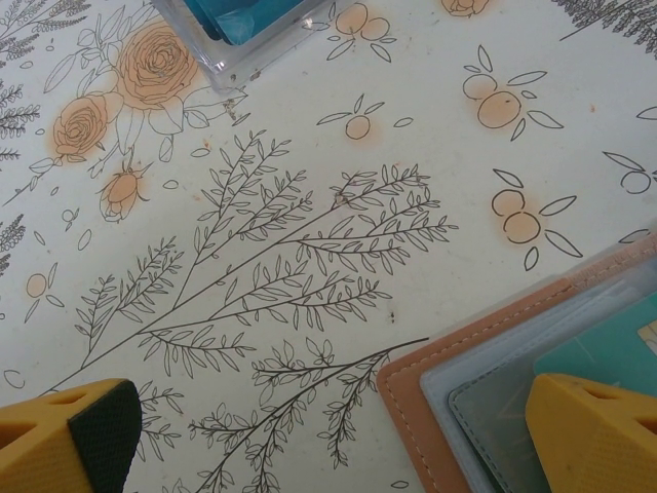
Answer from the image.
Sighting down the gripper, is the card holder at pixel (x=429, y=431) within 4.8 cm of that line?
Yes
Check whether the teal credit card at pixel (x=614, y=353) sits less than 3 cm away from the jaw tips.
No
Depth estimate for the card holder at pixel (x=429, y=431), please. No need to be exact.
Approximately 11 cm
